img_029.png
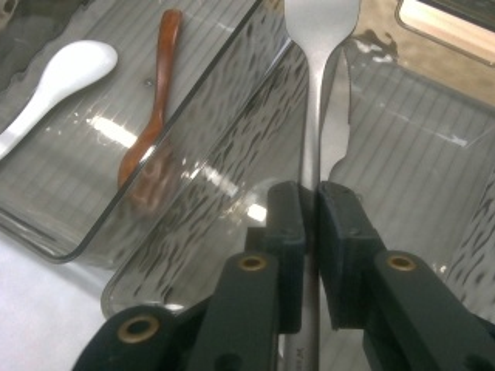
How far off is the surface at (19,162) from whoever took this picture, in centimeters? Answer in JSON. {"estimate_cm": 25.7}
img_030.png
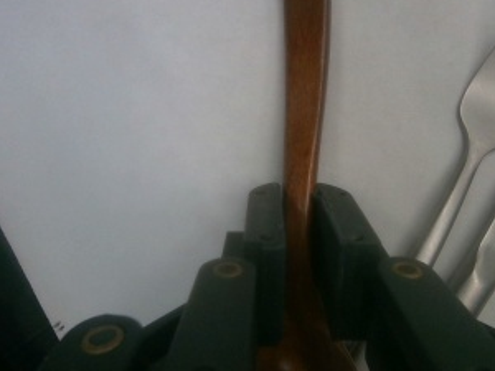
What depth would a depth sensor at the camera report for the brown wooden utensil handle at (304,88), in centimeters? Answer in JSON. {"estimate_cm": 9.3}
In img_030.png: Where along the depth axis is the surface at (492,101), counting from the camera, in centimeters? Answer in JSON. {"estimate_cm": 11.4}
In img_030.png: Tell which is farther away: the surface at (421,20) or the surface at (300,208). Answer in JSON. {"estimate": "surface at (421,20)"}
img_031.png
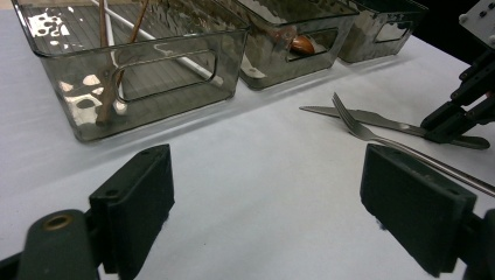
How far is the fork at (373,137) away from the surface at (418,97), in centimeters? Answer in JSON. {"estimate_cm": 14.6}
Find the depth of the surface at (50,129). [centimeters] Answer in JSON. {"estimate_cm": 19.8}
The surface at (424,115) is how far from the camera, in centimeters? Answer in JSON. {"estimate_cm": 32.3}
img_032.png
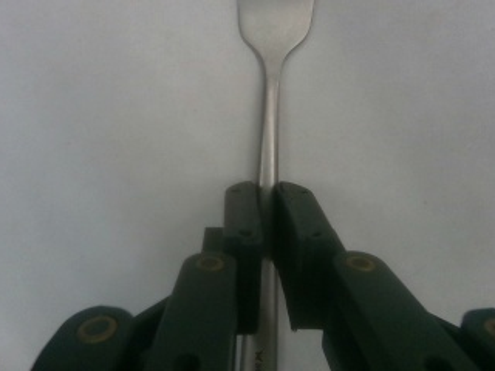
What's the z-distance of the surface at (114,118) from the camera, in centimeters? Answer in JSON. {"estimate_cm": 10.8}
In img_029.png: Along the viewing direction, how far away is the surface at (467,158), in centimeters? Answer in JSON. {"estimate_cm": 23.2}
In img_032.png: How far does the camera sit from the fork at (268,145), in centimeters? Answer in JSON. {"estimate_cm": 10.6}
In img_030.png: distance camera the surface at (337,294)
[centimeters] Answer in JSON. {"estimate_cm": 7.3}
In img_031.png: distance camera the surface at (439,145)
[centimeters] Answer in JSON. {"estimate_cm": 28.7}
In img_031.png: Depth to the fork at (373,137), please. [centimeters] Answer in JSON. {"estimate_cm": 26.9}
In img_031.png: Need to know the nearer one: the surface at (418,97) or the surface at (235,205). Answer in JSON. {"estimate": "surface at (235,205)"}
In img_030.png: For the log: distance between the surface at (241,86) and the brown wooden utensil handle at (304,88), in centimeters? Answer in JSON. {"estimate_cm": 3.1}
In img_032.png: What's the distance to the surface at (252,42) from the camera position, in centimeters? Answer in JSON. {"estimate_cm": 10.0}
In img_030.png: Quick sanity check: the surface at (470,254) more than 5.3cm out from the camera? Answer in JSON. {"estimate": true}
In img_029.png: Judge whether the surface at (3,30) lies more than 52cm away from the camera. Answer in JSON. {"estimate": false}
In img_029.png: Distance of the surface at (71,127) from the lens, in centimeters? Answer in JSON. {"estimate_cm": 26.3}
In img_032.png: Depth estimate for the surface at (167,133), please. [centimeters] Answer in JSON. {"estimate_cm": 10.8}
